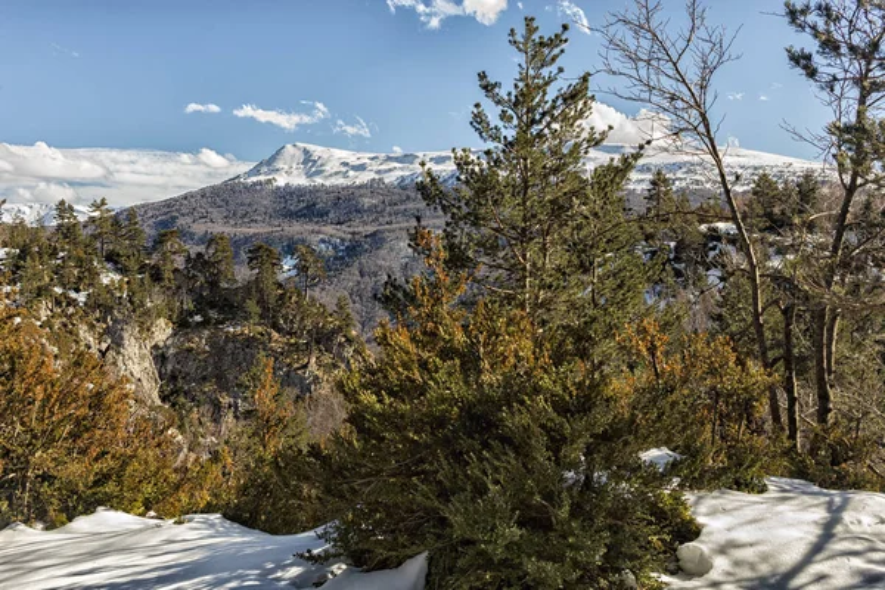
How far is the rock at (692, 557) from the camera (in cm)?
373.3
